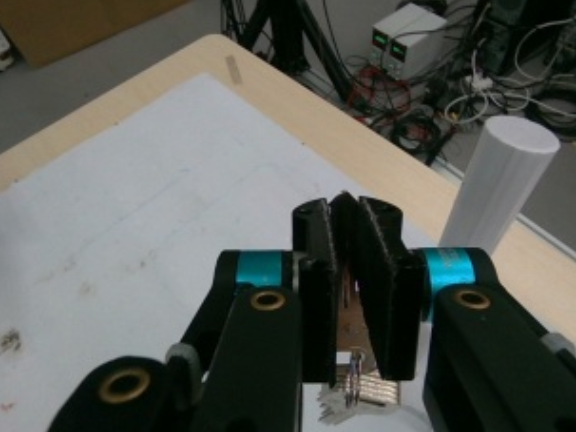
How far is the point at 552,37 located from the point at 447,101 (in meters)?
0.45

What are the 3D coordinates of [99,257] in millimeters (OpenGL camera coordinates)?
(-184, -41, -409)

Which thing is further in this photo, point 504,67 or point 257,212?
point 504,67

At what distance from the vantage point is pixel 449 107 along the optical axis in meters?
1.36

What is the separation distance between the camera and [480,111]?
1.34 metres

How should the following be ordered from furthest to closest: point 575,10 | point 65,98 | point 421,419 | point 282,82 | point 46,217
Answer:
point 65,98 > point 575,10 > point 282,82 > point 46,217 > point 421,419

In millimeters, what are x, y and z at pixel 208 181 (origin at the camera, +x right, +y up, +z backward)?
(-86, 37, -449)

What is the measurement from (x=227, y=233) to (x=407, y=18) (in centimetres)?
133.3

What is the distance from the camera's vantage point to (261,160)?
456mm

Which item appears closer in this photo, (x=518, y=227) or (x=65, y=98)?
(x=518, y=227)

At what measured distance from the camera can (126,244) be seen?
1.358 ft

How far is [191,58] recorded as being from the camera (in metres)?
0.61

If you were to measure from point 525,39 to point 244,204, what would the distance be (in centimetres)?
137.7

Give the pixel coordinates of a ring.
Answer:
(356, 383)

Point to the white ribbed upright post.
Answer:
(500, 181)

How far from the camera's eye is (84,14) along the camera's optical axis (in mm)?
1727

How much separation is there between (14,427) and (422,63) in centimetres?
151.1

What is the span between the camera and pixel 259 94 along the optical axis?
54.2 cm

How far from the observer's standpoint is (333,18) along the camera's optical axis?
1801 millimetres
